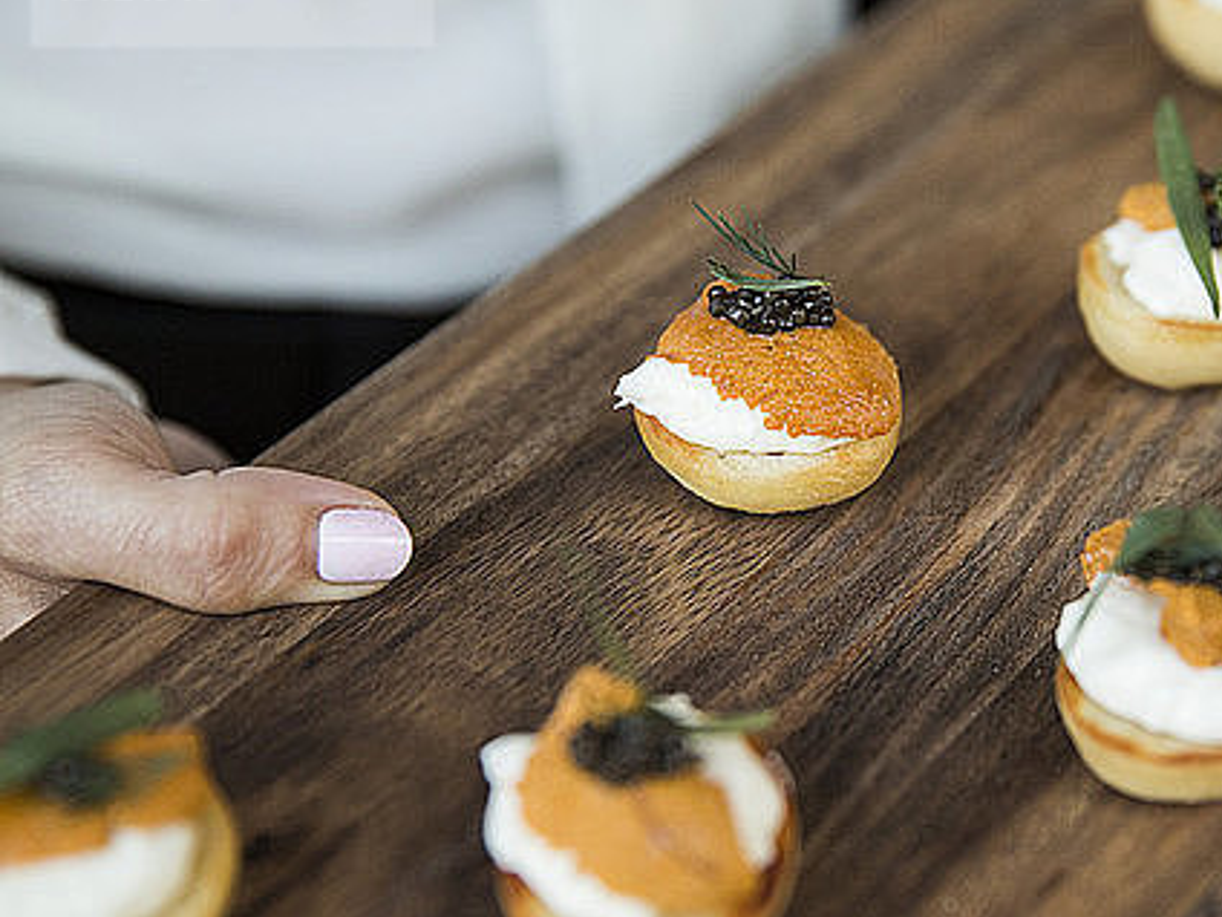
width (the appetizer with caviar at pixel x=765, y=387): 1.5 inches
length of the black caviar garnish at pixel x=632, y=745: 0.7 inches
distance the appetizer with caviar at pixel x=765, y=387 to the appetizer with green leaf at pixel x=1200, y=269: 3.1 inches
est. distance the white cream topping at pixel x=589, y=889 to the black caviar garnish at pixel x=632, y=745: 0.8 inches
